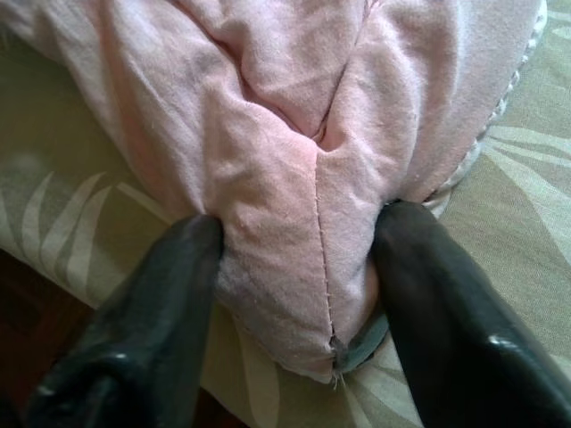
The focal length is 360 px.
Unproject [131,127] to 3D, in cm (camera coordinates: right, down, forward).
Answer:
(-4.5, -2.5, 10.5)

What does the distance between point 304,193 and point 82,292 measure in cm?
9.8

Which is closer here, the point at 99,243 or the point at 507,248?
the point at 507,248

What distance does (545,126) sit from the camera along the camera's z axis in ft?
0.335

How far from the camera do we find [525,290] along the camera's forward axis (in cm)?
9.5

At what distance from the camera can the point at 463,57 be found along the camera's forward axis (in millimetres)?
95

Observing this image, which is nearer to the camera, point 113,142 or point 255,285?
point 255,285

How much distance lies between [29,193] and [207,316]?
0.291ft

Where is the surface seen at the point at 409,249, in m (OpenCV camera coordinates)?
(0.029, 0.009, 0.080)

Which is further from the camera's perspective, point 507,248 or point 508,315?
point 507,248

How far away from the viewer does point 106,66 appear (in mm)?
100

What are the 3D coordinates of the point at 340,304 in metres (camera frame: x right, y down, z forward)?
(0.014, 0.022, 0.084)

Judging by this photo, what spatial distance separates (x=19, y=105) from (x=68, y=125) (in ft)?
0.066

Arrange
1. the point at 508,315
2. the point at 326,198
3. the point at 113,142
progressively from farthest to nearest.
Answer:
1. the point at 113,142
2. the point at 326,198
3. the point at 508,315

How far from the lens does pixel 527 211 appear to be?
98mm

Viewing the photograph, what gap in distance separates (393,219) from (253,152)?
0.039 m

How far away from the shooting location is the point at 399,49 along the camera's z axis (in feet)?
0.303

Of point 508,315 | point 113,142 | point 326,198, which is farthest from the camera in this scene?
point 113,142

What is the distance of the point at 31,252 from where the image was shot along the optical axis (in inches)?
5.21

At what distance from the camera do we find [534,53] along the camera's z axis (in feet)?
0.344

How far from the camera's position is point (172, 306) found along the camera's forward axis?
6.1 centimetres

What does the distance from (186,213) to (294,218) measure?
1.49 inches
